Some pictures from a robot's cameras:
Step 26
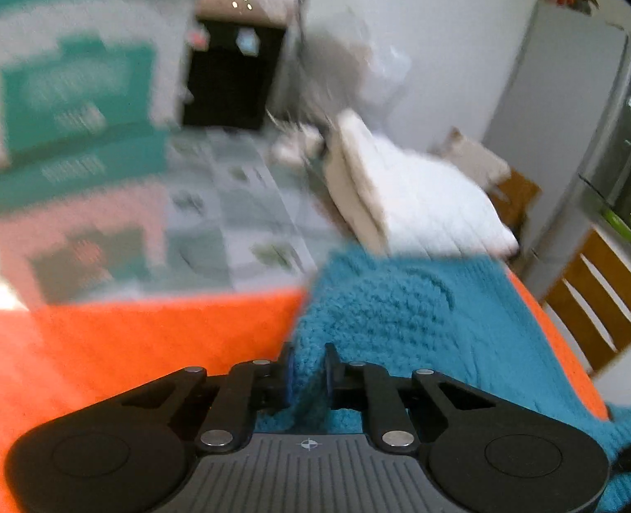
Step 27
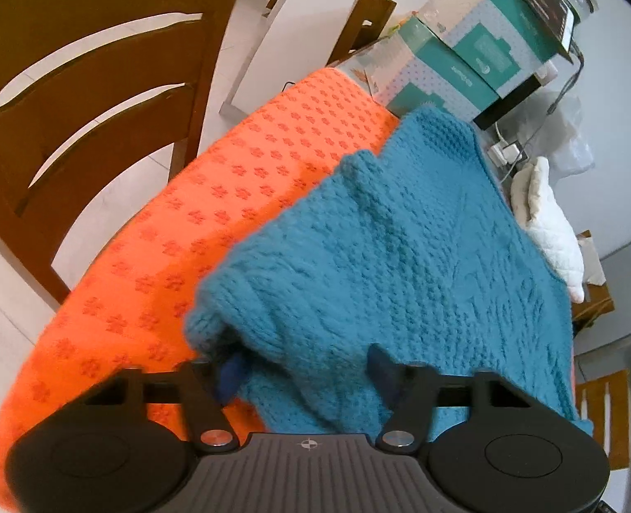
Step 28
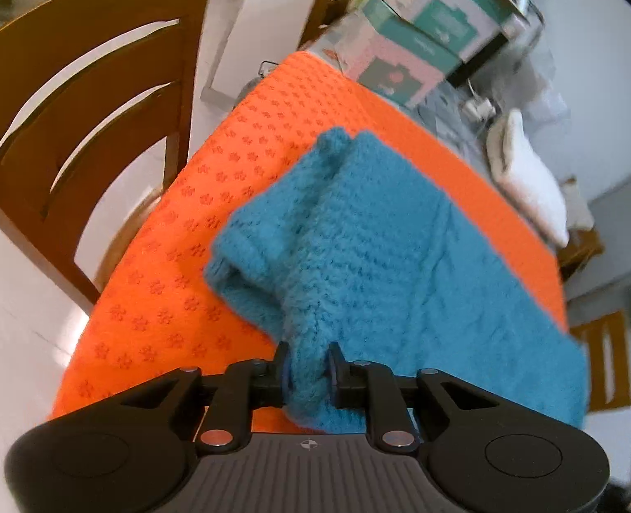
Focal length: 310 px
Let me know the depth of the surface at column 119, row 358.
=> about 166 mm
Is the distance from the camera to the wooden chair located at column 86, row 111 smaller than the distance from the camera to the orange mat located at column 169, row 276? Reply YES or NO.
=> NO
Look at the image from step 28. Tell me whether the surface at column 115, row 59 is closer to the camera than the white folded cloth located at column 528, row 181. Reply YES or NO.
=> YES
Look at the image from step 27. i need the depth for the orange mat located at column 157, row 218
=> about 180 mm
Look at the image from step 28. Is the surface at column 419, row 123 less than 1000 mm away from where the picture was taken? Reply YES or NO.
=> YES
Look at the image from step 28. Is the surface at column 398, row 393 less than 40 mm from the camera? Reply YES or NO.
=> NO
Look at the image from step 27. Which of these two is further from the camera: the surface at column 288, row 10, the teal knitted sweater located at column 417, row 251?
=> the surface at column 288, row 10
